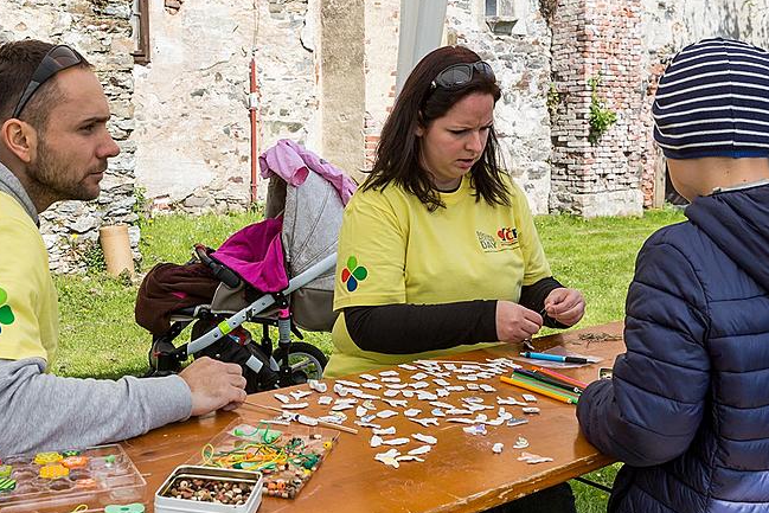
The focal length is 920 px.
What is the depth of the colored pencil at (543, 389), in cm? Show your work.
Edges: (500, 377), (577, 401)
Actual size across the line of sight ≈ 21.6 cm
Size in the image = √((577 - 500)² + (401 - 377)²) = 81 px
Distance = focal length · actual size / size in the image = 920 · 21.6 / 81 = 245.3 cm
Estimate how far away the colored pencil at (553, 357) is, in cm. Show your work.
Edges: (521, 354), (594, 362)
Actual size across the line of sight ≈ 22.4 cm
Size in the image = √((594 - 521)² + (362 - 354)²) = 73 px
Distance = focal length · actual size / size in the image = 920 · 22.4 / 73 = 282.3 cm
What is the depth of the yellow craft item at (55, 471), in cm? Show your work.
Edges: (38, 474), (69, 469)
Actual size across the line of sight ≈ 6.0 cm
Size in the image = √((69 - 38)² + (474 - 469)²) = 31 px
Distance = focal length · actual size / size in the image = 920 · 6.0 / 31 = 178.1 cm
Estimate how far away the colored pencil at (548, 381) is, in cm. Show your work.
Edges: (513, 369), (582, 390)
Actual size across the line of sight ≈ 20.0 cm
Size in the image = √((582 - 513)² + (390 - 369)²) = 72 px
Distance = focal length · actual size / size in the image = 920 · 20.0 / 72 = 255.6 cm
